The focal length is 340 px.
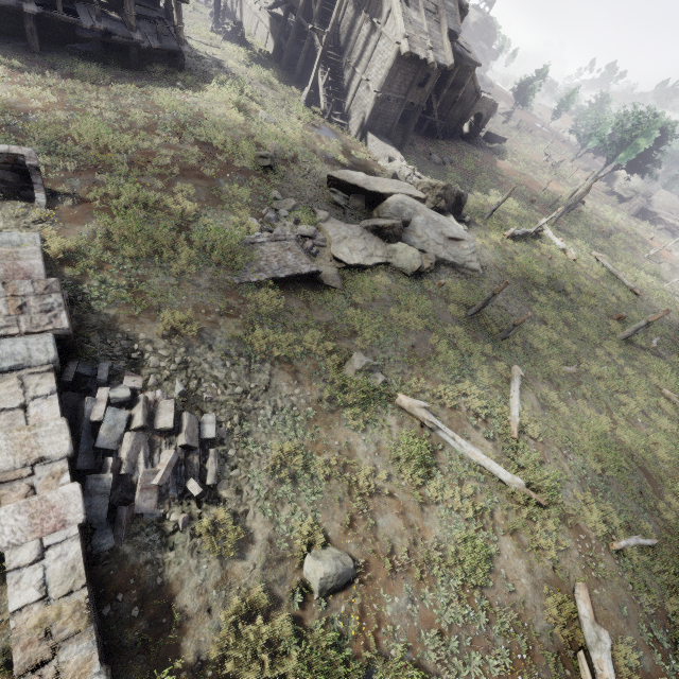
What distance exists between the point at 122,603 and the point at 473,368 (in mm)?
11782

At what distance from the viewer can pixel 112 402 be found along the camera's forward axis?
634 centimetres

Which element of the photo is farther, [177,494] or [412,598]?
[412,598]

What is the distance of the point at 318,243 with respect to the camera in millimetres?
14266

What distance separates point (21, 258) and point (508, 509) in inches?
517

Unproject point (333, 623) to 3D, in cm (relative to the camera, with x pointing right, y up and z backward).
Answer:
(-11, -526, -629)

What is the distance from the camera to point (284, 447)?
8000mm

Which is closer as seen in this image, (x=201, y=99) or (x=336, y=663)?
(x=336, y=663)

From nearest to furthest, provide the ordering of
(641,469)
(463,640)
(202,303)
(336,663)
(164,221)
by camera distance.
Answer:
(336,663), (463,640), (202,303), (164,221), (641,469)

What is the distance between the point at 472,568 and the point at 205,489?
6285 millimetres

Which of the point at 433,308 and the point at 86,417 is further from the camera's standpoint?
the point at 433,308

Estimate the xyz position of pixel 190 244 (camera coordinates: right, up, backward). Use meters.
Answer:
(-4.71, 3.00, -10.72)

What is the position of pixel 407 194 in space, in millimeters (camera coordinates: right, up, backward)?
(3893, 8238, -19312)

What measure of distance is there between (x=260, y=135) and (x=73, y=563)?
1910 centimetres

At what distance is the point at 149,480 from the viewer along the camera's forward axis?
5988 millimetres

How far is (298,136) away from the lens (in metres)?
20.9

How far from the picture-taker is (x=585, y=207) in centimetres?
4397

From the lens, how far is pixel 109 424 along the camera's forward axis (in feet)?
19.9

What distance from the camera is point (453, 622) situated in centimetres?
689

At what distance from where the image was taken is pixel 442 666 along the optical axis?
6297mm

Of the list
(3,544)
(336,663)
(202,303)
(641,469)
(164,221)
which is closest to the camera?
(3,544)

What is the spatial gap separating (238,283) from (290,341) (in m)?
2.48

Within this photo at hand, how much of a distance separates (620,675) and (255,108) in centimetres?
2666
